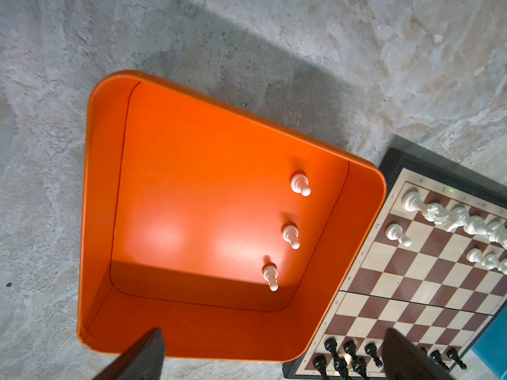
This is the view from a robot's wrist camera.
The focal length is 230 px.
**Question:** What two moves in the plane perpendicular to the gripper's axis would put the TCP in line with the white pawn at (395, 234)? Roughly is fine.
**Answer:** Aligning the claw with the white pawn at (395, 234) in the gripper's own frame takes 12 centimeters to the right and 3 centimeters down.

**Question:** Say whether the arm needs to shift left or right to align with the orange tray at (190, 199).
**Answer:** left

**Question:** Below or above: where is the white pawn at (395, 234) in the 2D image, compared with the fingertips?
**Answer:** In the 2D image, the white pawn at (395, 234) is above the fingertips.

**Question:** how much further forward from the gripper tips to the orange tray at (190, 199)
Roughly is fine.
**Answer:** Approximately 11 centimeters.

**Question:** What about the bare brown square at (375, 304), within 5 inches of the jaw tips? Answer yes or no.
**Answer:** no

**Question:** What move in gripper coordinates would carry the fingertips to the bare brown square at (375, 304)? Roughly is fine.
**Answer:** Measured from the fingertips in gripper coordinates, the bare brown square at (375, 304) lies 12 centimeters to the right, 13 centimeters down and 13 centimeters forward.

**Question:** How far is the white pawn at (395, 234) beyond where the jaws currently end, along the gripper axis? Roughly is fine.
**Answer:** 12 centimeters.

